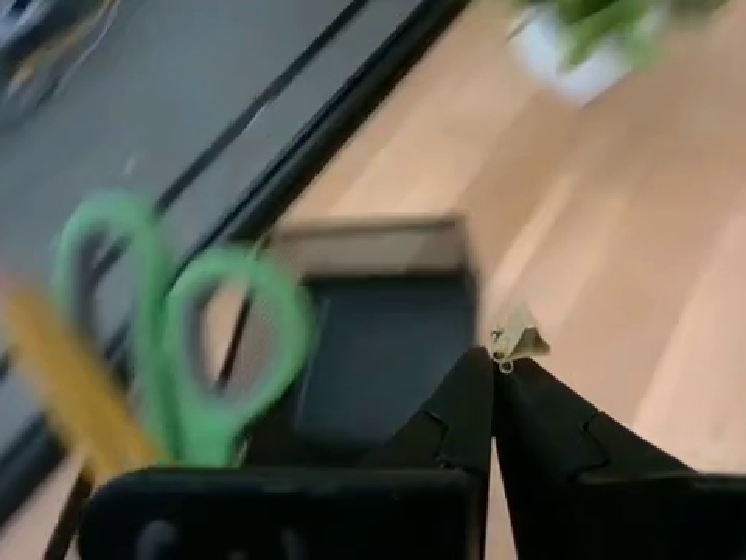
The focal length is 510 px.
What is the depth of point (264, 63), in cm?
203.1
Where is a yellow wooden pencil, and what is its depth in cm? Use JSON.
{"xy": [59, 364], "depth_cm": 14.1}
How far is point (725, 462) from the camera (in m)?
0.210
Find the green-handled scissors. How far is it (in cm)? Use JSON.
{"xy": [198, 420], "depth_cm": 14.7}
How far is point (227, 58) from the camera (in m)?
2.106
